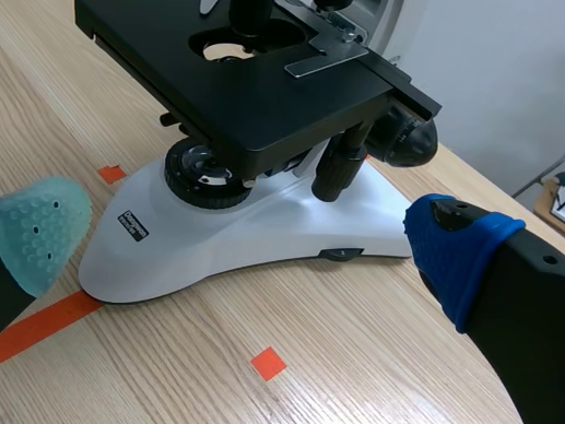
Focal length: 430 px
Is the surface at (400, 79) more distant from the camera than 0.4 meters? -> No.
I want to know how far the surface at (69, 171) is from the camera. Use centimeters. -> The depth of the surface at (69, 171) is 36.7 centimeters.
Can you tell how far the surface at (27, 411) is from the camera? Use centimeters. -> In this image, the depth of the surface at (27, 411) is roughly 24.8 centimeters.
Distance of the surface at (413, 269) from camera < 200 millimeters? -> No.
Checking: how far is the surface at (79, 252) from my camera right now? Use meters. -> The surface at (79, 252) sits 0.321 meters from the camera.
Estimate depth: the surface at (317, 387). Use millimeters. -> The surface at (317, 387) sits 309 millimeters from the camera.
